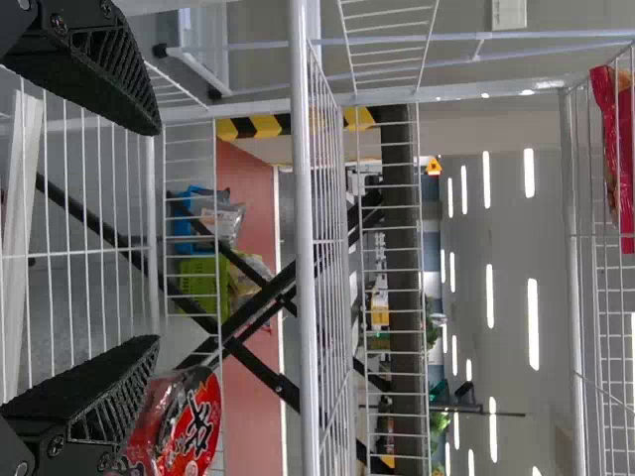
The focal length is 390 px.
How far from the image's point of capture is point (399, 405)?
50.0 centimetres

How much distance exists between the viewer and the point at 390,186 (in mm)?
483

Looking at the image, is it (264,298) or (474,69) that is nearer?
(264,298)

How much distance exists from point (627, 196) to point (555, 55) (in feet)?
4.31

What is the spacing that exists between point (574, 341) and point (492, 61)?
1255 millimetres

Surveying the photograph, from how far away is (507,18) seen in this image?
4.570 ft

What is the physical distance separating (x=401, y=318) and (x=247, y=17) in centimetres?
154.3

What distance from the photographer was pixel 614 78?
1.131 ft

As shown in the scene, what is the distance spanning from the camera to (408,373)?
19.42 inches

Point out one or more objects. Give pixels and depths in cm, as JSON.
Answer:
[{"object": "red packet", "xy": [615, 159], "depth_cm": 34.8}]

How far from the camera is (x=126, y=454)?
374 millimetres

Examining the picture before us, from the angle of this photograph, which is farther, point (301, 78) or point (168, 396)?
point (168, 396)

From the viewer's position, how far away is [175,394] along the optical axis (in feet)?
1.31

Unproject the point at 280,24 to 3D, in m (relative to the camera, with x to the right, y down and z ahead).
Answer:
(-0.147, -0.849, 1.565)

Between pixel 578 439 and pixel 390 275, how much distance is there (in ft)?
0.96

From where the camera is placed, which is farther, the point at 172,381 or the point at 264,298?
the point at 264,298

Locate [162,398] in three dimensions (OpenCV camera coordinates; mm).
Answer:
(-154, 163, 385)

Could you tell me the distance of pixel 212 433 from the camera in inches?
18.58
